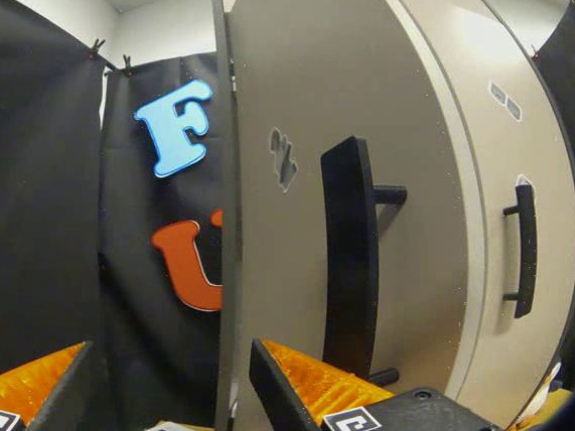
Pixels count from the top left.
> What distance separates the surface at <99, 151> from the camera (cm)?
91.4 centimeters
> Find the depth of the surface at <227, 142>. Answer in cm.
36.9 centimeters
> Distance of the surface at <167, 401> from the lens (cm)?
90.6 centimeters
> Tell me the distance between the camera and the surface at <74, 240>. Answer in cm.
77.9 centimeters
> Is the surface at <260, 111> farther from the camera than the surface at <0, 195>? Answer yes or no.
no
